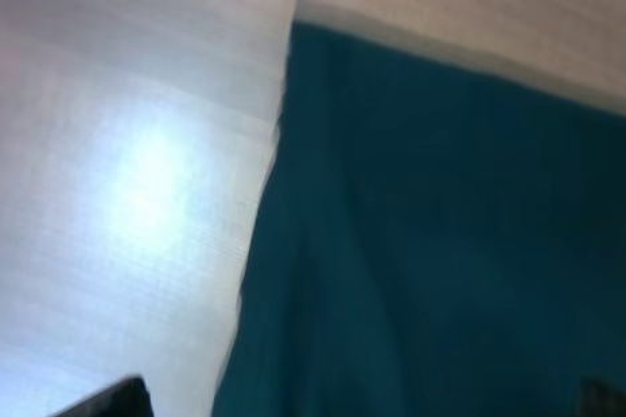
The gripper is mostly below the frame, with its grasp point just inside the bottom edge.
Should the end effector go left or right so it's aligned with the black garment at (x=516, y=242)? right
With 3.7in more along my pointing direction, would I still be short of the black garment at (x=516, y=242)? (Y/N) Y
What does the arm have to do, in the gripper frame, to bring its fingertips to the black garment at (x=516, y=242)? 4.1in to the right / 2.4in down / 7.9in forward
